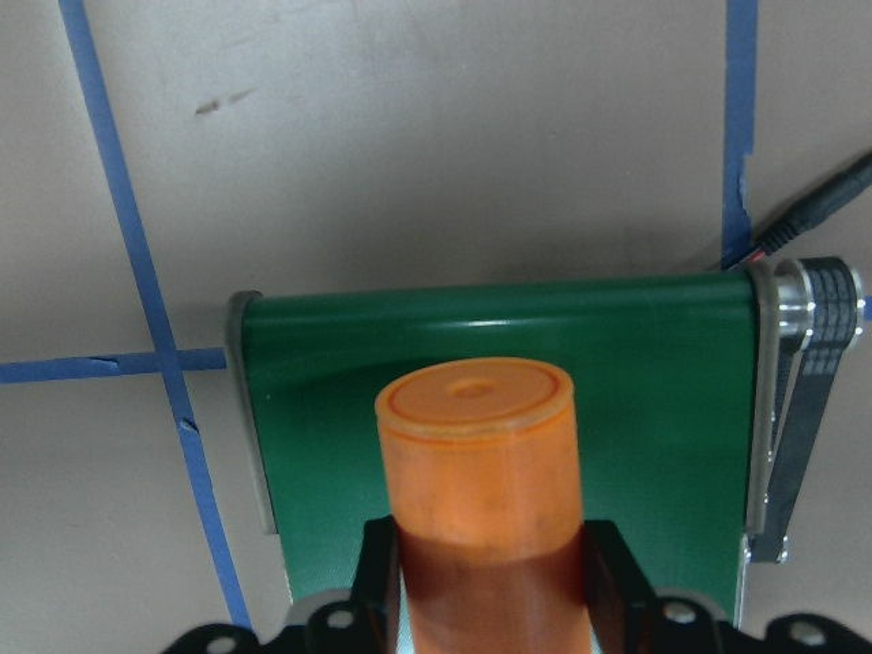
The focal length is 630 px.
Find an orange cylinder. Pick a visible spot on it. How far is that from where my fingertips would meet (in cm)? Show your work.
Where the fingertips would meet: at (488, 555), depth ≈ 16.0 cm
Orange cylinder: at (477, 432), depth ≈ 12.5 cm
Ahead = object depth − fingertip depth = 12.5 − 16.0 = -3.5 cm
Right of the fingertips ≈ -0.5 cm
Down from the fingertips ≈ -3.7 cm
Total distance = √(ahead² + right² + down²) = √((-3.5)² + (-0.5)² + (-3.7)²) = 5.1 cm
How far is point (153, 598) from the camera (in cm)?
33.1
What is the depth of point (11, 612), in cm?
34.7
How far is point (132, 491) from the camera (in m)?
0.309
